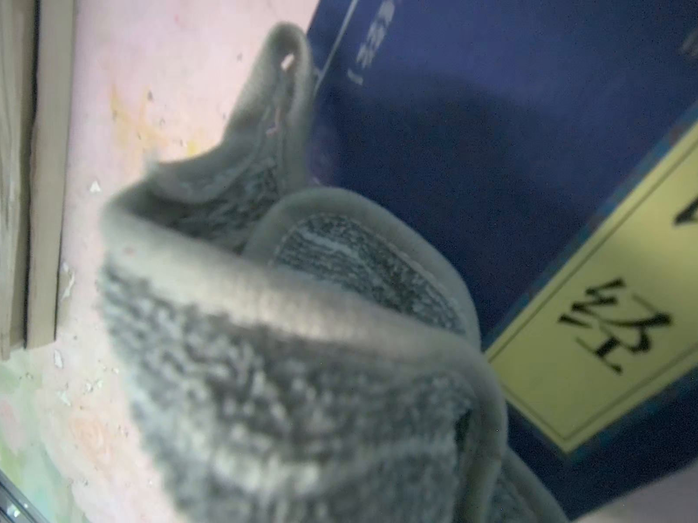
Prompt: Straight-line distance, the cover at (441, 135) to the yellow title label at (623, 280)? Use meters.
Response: 0.054 m

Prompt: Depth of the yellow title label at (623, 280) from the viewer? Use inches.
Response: 2.6 in

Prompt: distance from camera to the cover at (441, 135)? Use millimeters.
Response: 72 mm

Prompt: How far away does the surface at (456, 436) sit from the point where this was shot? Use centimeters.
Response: 6.3 cm

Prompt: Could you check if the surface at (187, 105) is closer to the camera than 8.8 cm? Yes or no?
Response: No

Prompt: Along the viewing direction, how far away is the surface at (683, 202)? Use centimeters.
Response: 5.9 cm

